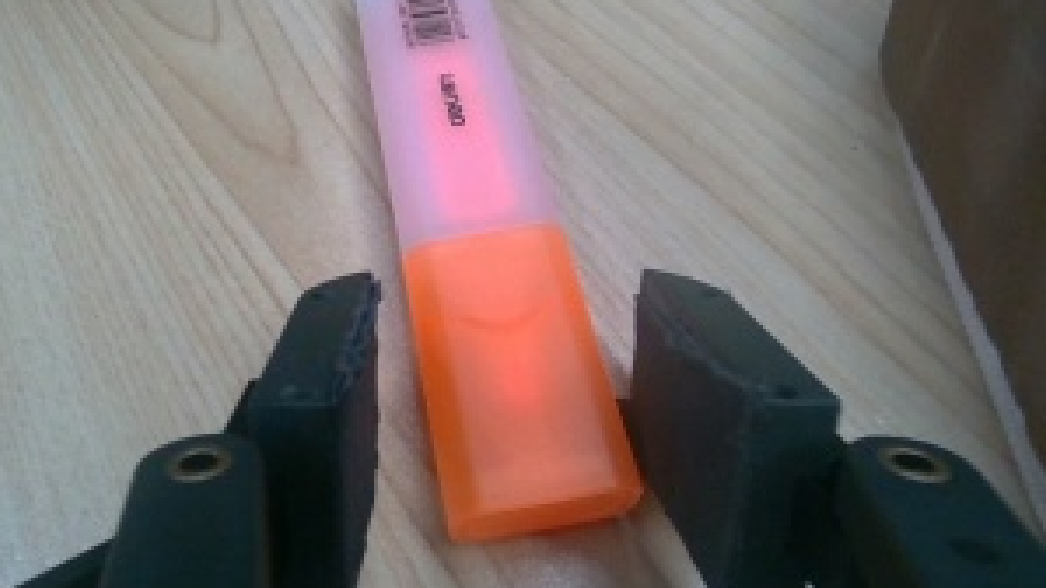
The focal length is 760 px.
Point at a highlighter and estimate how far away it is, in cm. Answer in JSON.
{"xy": [533, 460], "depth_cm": 9.4}
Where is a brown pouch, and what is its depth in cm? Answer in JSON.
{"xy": [1033, 47], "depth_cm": 10.4}
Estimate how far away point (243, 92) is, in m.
0.150
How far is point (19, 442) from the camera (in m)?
0.113
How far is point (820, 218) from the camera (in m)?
0.126
